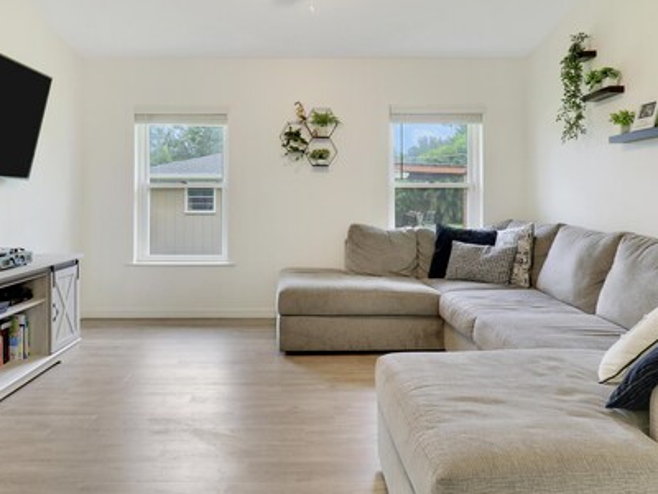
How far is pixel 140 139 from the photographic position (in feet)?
15.9

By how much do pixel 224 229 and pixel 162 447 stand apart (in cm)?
277

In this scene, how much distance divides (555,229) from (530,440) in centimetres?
304

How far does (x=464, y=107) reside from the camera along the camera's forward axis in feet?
16.3

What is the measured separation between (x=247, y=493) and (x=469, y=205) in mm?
3761

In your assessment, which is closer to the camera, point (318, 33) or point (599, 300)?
point (599, 300)

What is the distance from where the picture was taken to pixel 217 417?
2716mm

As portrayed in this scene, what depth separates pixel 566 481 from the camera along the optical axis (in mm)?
1336

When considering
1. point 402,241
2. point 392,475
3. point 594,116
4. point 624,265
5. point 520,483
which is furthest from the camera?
point 402,241

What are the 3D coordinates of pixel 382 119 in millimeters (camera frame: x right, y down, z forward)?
(488, -1191, 4925)

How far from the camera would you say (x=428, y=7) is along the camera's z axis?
4051 mm

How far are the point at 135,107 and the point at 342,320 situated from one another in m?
2.75

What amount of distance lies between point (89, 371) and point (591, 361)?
287 centimetres

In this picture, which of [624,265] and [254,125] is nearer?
[624,265]

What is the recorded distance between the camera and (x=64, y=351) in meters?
3.63

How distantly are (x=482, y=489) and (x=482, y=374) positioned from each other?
2.17 feet

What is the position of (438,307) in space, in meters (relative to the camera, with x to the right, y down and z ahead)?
(0.78, 0.42, 3.94)

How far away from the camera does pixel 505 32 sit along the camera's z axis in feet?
14.7

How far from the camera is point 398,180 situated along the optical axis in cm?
505

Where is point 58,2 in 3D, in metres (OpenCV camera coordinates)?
(-2.02, -1.82, 3.74)

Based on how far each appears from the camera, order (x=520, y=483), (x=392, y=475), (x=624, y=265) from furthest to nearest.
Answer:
(x=624, y=265)
(x=392, y=475)
(x=520, y=483)

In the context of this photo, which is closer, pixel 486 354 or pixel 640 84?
pixel 486 354

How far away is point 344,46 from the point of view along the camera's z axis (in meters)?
4.62
